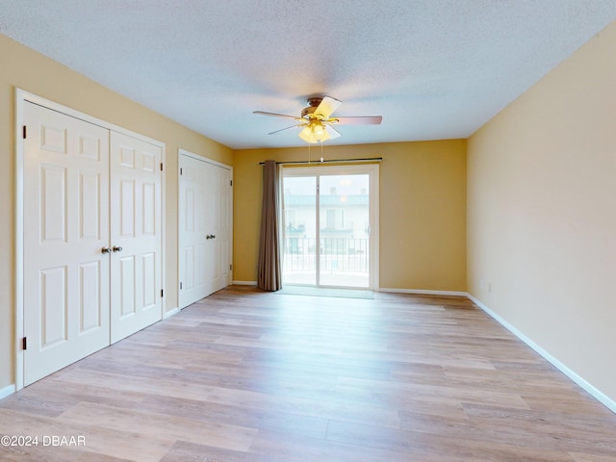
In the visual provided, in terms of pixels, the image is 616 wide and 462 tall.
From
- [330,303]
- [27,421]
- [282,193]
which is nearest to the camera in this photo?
[27,421]

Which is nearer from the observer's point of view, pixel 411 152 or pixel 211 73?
pixel 211 73

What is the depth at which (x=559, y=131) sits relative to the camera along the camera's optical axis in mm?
2336

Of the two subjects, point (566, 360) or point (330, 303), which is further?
point (330, 303)

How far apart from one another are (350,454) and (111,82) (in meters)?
3.40

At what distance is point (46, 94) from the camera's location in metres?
2.23

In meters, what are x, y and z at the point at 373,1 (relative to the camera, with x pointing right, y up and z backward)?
(0.37, 1.30, -1.64)

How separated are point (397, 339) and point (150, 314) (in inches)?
108

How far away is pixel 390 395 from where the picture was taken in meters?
2.00

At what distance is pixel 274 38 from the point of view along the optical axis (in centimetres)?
199

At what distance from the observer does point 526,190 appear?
2832mm

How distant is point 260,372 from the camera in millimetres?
2303

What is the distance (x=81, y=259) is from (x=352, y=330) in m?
2.67

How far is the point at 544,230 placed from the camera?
2.56 metres

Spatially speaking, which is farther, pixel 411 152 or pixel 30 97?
pixel 411 152

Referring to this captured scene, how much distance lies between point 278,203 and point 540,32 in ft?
12.3

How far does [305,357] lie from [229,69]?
253 cm

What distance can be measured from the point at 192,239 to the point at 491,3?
392 cm

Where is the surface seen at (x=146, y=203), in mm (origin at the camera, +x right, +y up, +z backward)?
(-1804, 307, -3246)

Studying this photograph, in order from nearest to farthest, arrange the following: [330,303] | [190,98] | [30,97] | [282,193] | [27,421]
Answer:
[27,421] < [30,97] < [190,98] < [330,303] < [282,193]

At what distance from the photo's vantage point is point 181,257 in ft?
12.8

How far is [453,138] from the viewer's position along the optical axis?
4449 mm

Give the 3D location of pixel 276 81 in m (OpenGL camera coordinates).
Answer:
(-0.28, 1.33, -2.58)
